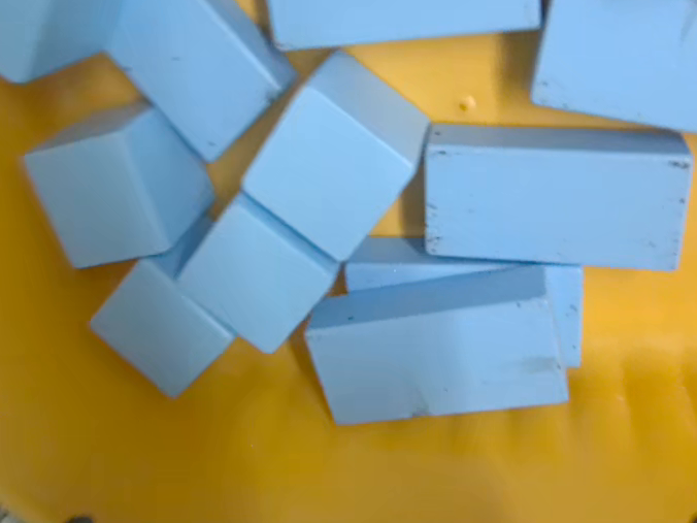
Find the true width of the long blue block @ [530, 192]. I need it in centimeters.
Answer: 3.0 cm
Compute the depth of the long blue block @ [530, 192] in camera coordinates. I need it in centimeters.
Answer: 16.1 cm
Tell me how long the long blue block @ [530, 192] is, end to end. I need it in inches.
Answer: 2.3 in
